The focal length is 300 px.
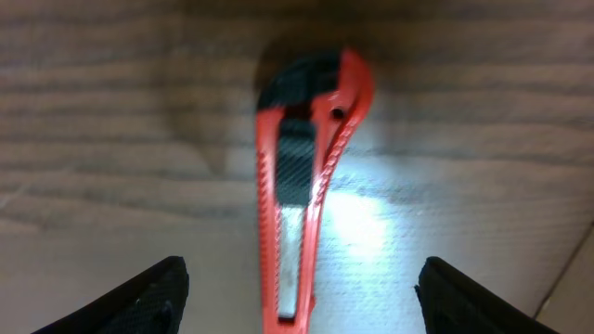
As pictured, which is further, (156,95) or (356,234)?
(356,234)

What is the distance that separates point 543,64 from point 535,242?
79 millimetres

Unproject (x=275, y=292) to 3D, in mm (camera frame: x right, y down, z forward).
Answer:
(-11, 59, 142)

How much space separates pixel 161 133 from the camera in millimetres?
114

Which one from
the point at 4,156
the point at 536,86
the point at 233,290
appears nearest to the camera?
the point at 536,86

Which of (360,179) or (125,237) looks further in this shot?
(125,237)

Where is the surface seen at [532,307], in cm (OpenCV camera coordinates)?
(11.9, 7.1, 15.2)

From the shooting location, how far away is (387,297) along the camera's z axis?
0.501ft

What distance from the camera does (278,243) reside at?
127 millimetres

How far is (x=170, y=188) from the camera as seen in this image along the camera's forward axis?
127mm

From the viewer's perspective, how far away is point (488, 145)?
111mm

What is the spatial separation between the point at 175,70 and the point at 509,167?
0.13 m

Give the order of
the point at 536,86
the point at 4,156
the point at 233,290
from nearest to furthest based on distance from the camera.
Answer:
the point at 536,86
the point at 4,156
the point at 233,290

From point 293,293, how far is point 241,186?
59mm

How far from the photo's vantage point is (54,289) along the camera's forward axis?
0.16m

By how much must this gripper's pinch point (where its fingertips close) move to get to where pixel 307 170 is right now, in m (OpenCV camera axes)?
(0.004, -0.033, 0.008)

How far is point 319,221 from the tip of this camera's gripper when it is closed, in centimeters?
3.0

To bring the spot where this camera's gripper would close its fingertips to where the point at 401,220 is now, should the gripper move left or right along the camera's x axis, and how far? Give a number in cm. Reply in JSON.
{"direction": "right", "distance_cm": 4.5}

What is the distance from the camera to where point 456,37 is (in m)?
0.09

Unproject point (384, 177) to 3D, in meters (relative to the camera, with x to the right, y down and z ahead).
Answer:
(0.034, 0.004, 0.119)

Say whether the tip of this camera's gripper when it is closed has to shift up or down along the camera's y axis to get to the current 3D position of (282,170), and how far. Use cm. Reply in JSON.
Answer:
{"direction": "up", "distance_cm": 3.3}

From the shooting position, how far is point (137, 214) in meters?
0.13

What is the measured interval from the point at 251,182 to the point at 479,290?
0.09 meters

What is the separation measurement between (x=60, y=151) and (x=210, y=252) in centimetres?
7.5

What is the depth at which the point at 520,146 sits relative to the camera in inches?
4.35

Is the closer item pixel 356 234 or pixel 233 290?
pixel 356 234

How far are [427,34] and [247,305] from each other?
0.15m
